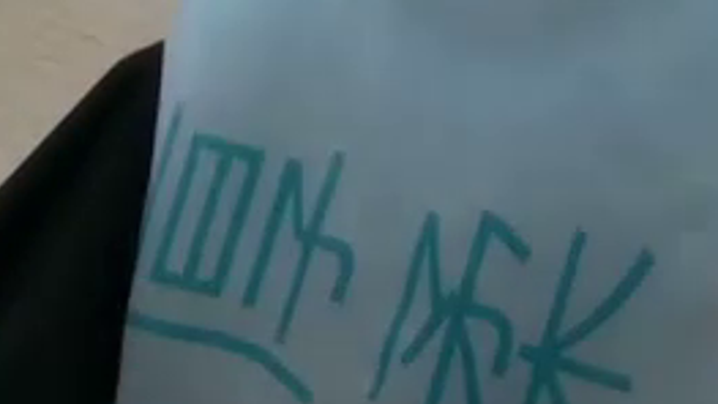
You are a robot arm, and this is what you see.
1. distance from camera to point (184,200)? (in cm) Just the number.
9.3
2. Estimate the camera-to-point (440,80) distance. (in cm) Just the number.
8.4
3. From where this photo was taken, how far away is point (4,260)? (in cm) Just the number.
8.8
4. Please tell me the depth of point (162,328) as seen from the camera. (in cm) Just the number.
9.3
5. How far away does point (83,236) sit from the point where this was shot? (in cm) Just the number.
9.1
